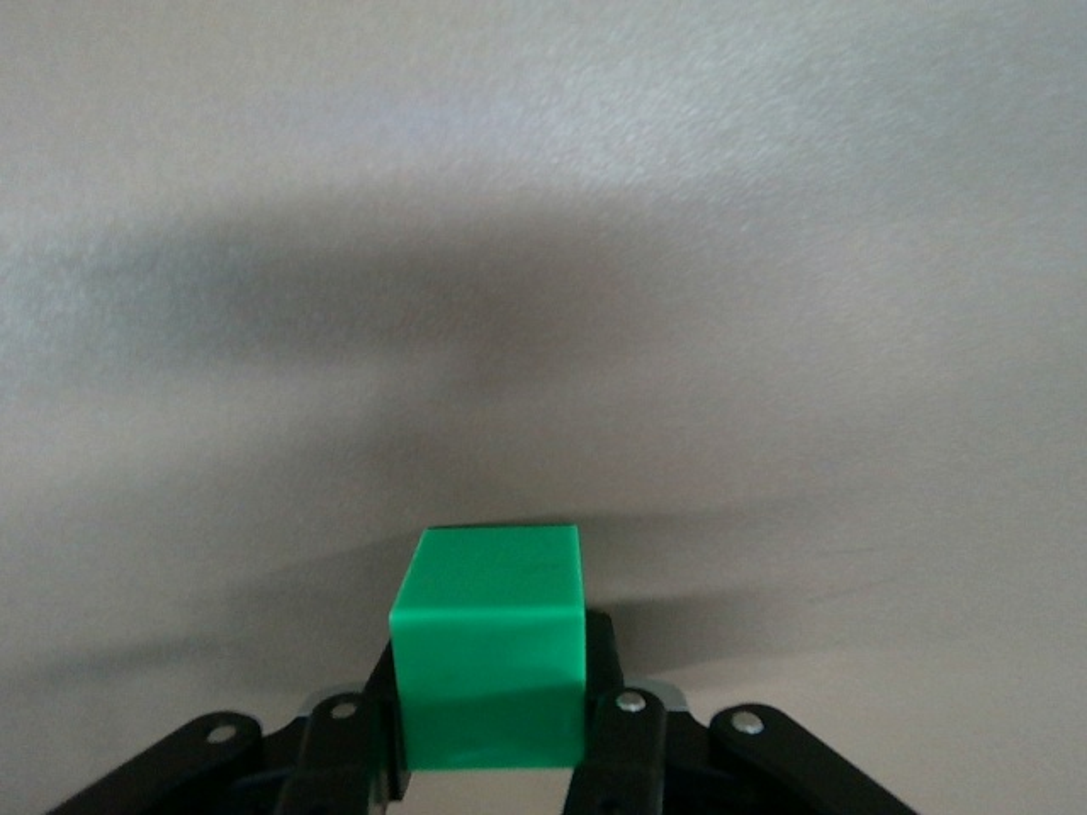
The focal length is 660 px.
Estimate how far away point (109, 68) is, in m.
0.118
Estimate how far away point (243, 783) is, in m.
0.104
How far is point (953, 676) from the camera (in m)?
0.159
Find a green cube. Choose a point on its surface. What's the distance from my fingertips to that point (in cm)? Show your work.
Where the fingertips would meet: at (504, 649), depth ≈ 16.4 cm
Green cube: at (488, 610), depth ≈ 11.7 cm
Forward = object depth − fingertip depth = 11.7 − 16.4 = -4.7 cm
Right of the fingertips ≈ 0.0 cm
Down from the fingertips ≈ -2.4 cm
Distance = √(forward² + right² + down²) = √((-4.7)² + 0.0² + (-2.4)²) = 5.3 cm
